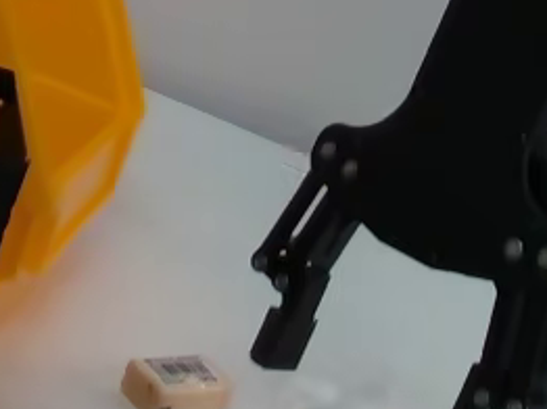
- less depth (the point at (289, 266) vs the point at (82, 26)): point at (289, 266)
- shallower of the point at (222, 301) and the point at (381, 30): point at (222, 301)
- camera depth of the point at (72, 176) (cm): 46
- depth at the point at (80, 182) (cm): 47
- Euclidean distance the point at (80, 182) to the point at (82, 26) (cm): 8
- the point at (397, 55) depth (from camera) (cm): 80
